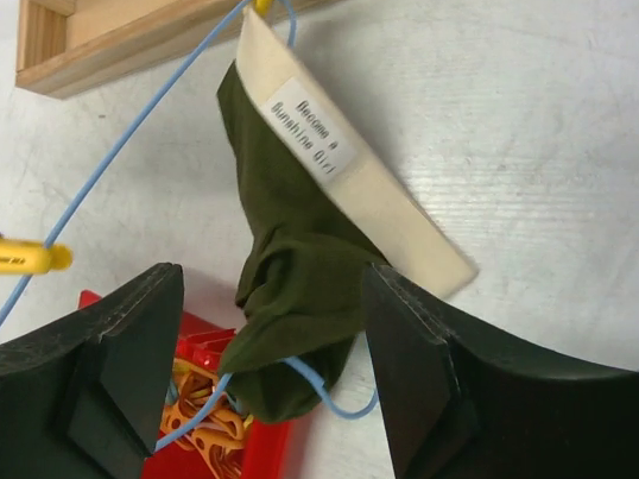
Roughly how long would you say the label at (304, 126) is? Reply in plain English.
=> At its longest, the label at (304, 126) measures roughly 6.0 cm.
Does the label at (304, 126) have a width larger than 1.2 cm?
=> Yes.
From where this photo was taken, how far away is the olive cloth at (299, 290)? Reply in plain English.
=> Along the camera's viewing axis, the olive cloth at (299, 290) is 25.2 cm out.
